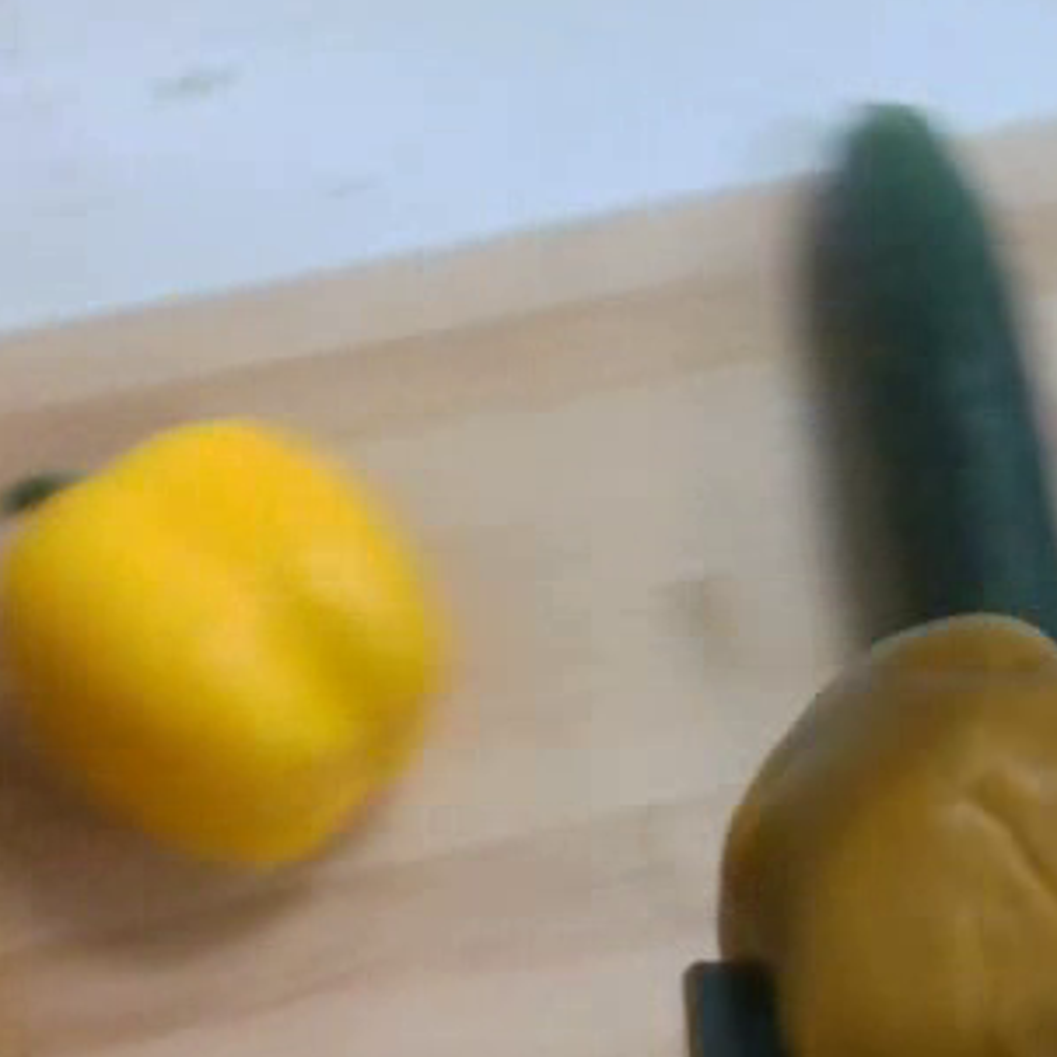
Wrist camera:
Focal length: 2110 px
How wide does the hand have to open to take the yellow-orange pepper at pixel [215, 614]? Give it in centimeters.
7.9 cm
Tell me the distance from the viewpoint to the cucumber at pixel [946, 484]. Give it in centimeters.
42.5 cm
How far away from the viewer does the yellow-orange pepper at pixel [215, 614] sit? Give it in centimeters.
37.8 cm
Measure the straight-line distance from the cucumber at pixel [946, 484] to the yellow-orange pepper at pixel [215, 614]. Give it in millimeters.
148 mm
